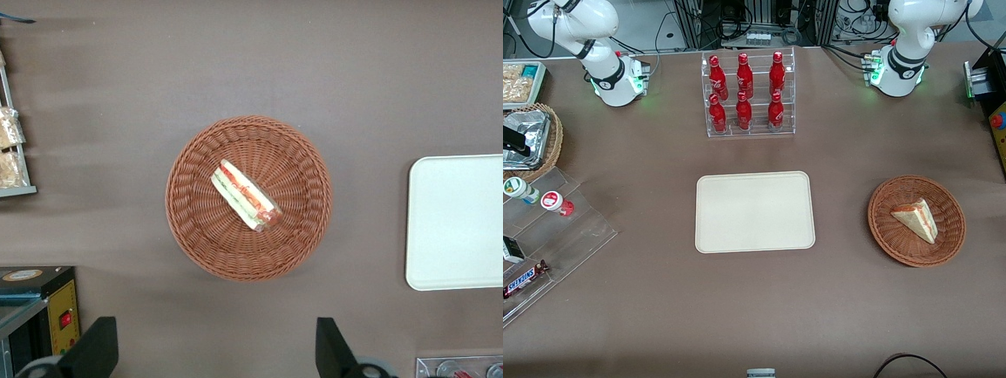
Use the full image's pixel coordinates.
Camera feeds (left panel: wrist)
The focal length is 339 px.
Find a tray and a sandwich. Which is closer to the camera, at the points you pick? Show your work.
Tray: pixel (464, 223), depth ≈ 63.4 cm
Sandwich: pixel (248, 197), depth ≈ 54.8 cm
Compare the depths: 54.8 < 63.4
Closer: sandwich
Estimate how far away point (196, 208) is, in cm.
60.3
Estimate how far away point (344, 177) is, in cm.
62.1
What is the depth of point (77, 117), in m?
0.590
